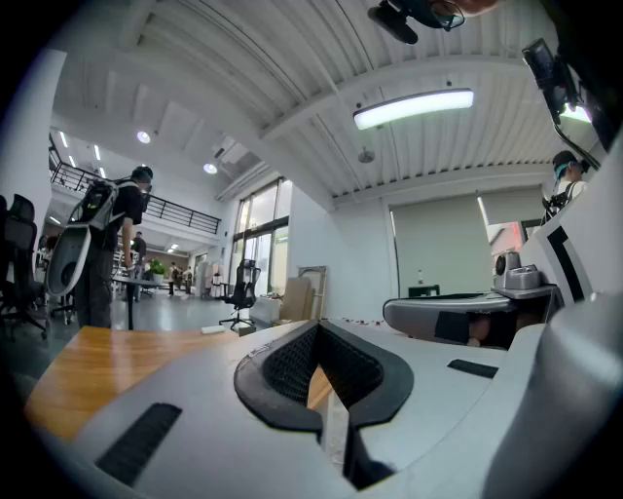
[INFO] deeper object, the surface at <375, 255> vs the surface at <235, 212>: the surface at <235, 212>
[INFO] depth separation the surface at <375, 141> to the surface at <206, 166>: 2.8 m
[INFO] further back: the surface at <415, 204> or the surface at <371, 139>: the surface at <415, 204>
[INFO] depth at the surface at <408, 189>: 2.3 m
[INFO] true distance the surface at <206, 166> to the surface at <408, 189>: 6.4 m
